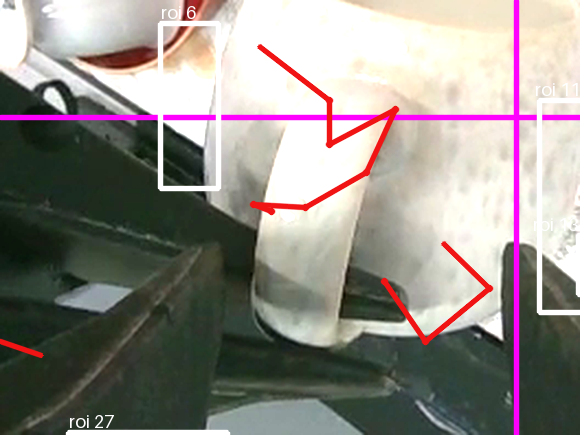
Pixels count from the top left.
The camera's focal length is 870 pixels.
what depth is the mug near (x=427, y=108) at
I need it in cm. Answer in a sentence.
The estimated depth of the mug near (x=427, y=108) from the camera is 16.7 cm.
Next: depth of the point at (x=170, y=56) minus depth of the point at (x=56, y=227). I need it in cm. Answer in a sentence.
The point at (x=170, y=56) sits deeper in the scene than the point at (x=56, y=227), by 35.4 cm.
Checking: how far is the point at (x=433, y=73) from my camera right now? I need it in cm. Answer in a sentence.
The camera is separated from the point at (x=433, y=73) by 16.7 cm.
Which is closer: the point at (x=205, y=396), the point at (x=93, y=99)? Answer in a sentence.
Of the point at (x=205, y=396) and the point at (x=93, y=99), nearest the camera position is the point at (x=205, y=396).
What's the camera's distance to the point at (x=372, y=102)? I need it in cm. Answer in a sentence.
The depth of the point at (x=372, y=102) is 15.3 cm.
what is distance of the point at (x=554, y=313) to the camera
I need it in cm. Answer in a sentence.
The distance from the camera to the point at (x=554, y=313) is 10.6 cm.
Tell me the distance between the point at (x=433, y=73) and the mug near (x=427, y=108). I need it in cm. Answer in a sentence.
The segment joining the point at (x=433, y=73) and the mug near (x=427, y=108) has a length of 0.7 cm.
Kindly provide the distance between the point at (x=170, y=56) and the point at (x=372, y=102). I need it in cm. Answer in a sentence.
distance from the point at (x=170, y=56) to the point at (x=372, y=102) is roughly 36.4 cm
